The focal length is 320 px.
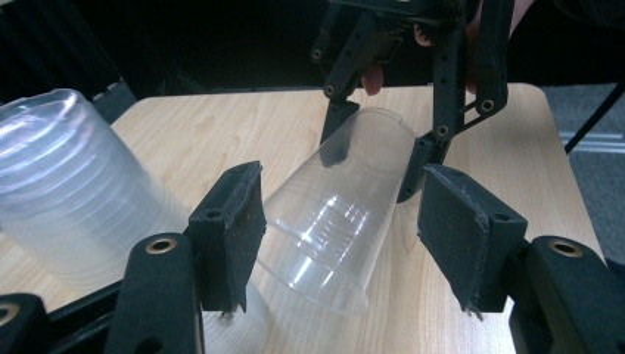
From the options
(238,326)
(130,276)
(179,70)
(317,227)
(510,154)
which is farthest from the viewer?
(179,70)

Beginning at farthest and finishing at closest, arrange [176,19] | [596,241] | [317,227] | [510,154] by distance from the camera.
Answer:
[176,19] → [510,154] → [596,241] → [317,227]

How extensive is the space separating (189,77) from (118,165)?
1393 millimetres

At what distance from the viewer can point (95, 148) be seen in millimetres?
115

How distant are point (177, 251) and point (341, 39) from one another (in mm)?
151

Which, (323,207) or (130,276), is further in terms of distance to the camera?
(323,207)

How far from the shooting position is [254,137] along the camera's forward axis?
0.403 metres

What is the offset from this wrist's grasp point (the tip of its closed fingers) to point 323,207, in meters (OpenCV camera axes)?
(-0.006, 0.004, 0.005)

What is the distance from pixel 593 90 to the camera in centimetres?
118.1

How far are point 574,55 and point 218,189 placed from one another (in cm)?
124.2

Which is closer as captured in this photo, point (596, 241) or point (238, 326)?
point (238, 326)

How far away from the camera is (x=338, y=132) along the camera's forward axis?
16.8 centimetres

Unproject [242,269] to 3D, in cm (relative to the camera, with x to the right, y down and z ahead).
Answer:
(-1.9, 2.4, 8.5)

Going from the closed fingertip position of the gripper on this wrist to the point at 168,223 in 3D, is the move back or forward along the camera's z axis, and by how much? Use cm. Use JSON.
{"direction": "forward", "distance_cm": 3.4}

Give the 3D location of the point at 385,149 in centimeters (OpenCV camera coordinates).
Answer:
(3.5, -1.3, 15.6)

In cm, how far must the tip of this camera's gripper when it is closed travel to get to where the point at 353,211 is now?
1.6

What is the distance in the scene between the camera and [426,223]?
103 millimetres

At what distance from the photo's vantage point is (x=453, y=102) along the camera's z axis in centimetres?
14.8

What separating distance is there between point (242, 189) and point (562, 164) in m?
0.304

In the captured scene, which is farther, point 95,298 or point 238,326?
point 238,326

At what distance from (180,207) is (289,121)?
26.6cm

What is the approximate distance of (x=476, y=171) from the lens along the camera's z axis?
0.956ft

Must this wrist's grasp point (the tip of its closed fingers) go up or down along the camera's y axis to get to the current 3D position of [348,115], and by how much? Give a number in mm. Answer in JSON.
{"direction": "up", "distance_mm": 45}

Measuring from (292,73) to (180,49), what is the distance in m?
0.469

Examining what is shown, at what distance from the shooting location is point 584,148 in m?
1.025

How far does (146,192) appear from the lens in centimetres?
13.6

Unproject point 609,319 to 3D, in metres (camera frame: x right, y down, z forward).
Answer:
(0.046, 0.022, 0.049)
